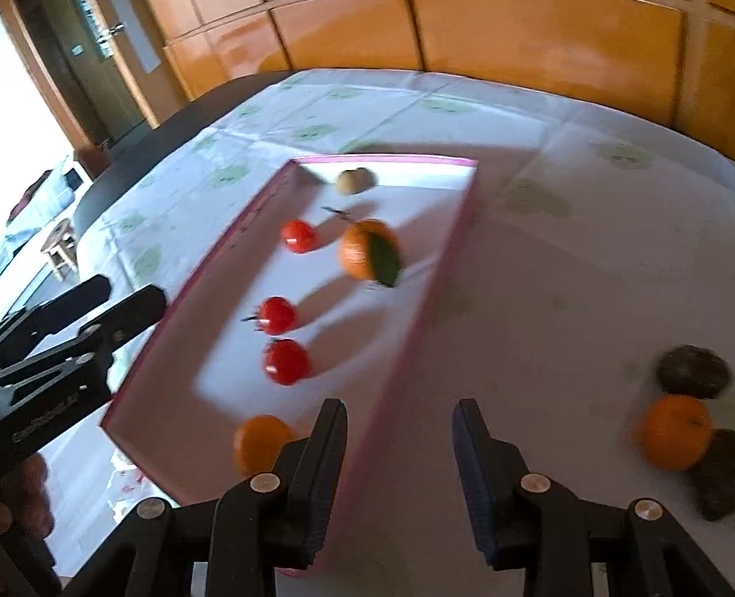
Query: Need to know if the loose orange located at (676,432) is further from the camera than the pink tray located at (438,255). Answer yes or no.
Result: No
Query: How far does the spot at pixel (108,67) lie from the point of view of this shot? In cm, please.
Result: Around 262.2cm.
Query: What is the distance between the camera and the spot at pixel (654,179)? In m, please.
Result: The camera is 0.263m from the spot at pixel (654,179).
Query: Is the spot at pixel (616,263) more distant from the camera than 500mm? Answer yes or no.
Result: No
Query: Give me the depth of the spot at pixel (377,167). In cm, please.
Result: Roughly 32.8cm from the viewpoint.
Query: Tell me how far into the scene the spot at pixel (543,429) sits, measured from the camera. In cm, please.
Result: It's about 18.1cm away.
